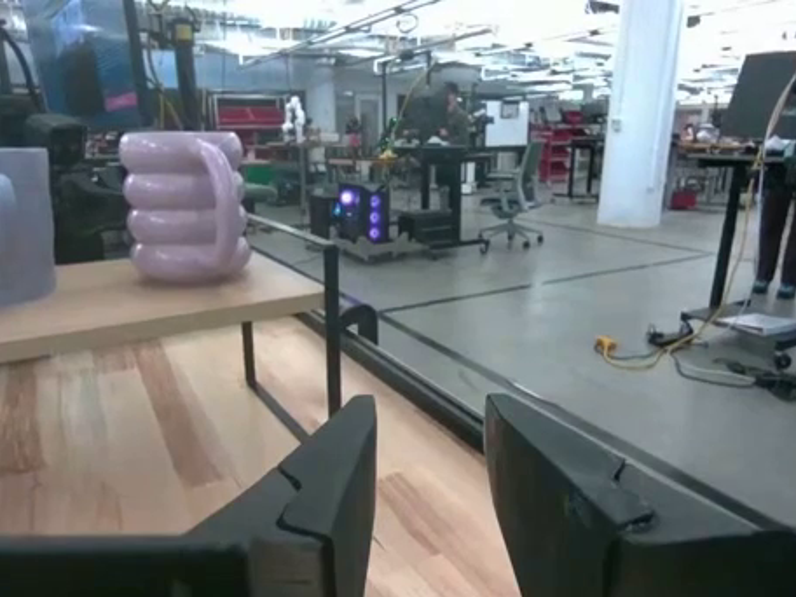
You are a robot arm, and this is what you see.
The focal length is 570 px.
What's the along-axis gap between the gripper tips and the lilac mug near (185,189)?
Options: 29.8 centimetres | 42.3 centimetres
29.8 centimetres

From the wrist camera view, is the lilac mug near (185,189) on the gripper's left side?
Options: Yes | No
Yes

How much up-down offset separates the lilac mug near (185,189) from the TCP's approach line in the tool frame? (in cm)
up 0.1 centimetres

